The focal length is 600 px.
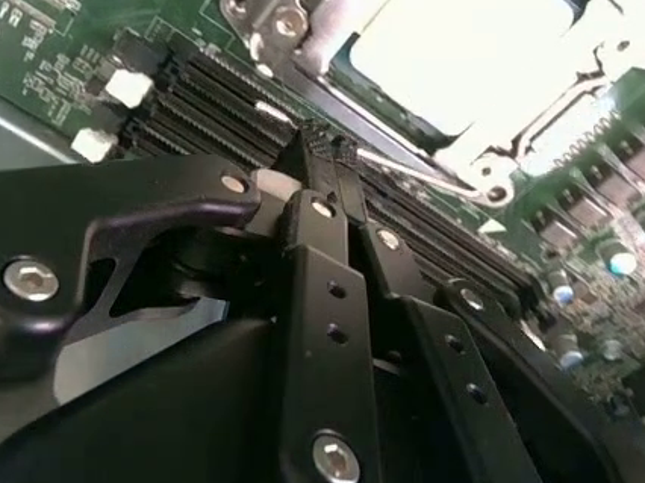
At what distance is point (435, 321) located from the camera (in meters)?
0.100

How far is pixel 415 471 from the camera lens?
0.077 m

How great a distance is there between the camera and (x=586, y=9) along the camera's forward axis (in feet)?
0.475

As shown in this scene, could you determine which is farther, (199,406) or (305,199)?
(305,199)

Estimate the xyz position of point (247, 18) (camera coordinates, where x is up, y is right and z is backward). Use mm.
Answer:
(57, -19, -149)

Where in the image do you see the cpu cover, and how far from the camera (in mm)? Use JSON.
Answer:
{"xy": [317, 21], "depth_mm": 145}

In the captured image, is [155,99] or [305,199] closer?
[305,199]

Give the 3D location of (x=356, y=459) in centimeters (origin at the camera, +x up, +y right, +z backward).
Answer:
(-2.3, 0.3, -6.6)

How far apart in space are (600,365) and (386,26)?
0.514 feet

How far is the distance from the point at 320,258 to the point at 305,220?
1.5 centimetres

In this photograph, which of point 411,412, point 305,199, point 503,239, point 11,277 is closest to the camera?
point 11,277

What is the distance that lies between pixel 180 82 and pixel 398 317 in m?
0.092

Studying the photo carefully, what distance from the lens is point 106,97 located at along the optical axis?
0.147 meters

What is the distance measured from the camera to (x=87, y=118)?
16.7 cm

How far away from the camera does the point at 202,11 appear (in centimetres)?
14.9

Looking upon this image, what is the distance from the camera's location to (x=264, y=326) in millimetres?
88

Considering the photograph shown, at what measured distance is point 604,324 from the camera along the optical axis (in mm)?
219

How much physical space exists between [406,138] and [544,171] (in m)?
0.043
